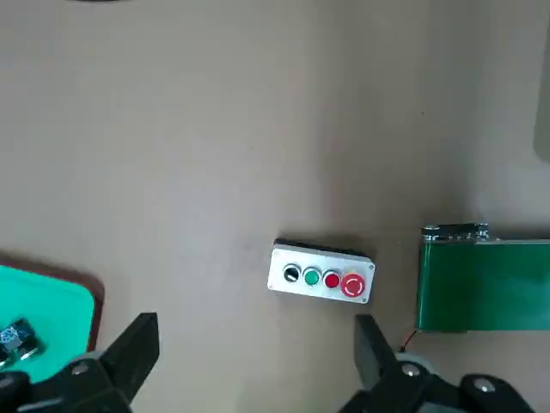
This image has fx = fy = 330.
The box near <320, 277> lies to the gripper's right.
Projected onto the approach axis, the distance from the fingertips to the box near <320, 277> comes to 0.376m.
